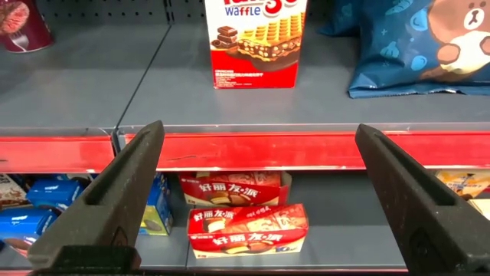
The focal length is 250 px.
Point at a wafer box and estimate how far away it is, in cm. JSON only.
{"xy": [256, 42], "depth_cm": 28.1}
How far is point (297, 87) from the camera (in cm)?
31.5
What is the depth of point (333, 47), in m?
0.392
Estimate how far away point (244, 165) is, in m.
0.262
